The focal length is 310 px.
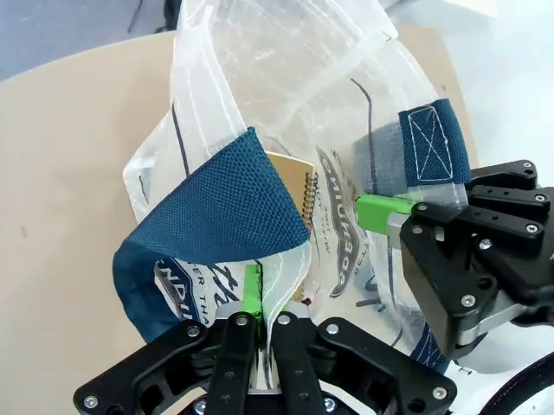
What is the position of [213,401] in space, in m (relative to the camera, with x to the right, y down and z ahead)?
(-0.018, 0.047, 0.072)

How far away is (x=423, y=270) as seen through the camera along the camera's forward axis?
0.102 meters

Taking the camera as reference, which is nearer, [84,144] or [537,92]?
[84,144]

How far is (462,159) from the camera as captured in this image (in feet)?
0.409

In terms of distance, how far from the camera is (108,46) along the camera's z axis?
1.031ft

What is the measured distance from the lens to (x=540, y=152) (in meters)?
0.608

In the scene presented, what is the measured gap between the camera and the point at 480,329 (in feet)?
0.264

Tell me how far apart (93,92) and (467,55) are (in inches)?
38.54

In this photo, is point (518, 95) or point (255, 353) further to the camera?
point (518, 95)

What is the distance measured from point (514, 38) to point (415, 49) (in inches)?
17.72

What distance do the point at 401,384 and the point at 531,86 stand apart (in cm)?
94.1

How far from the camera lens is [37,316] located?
11.09 inches

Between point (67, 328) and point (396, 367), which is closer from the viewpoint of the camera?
point (396, 367)

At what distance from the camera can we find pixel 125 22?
0.939m

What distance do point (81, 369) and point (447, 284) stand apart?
1.323ft

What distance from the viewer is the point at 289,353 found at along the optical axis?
0.310 ft

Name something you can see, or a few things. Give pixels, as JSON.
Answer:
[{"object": "navy handle", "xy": [222, 215]}]

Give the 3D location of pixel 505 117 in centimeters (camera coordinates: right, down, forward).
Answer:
(61.7, -29.5, 67.7)
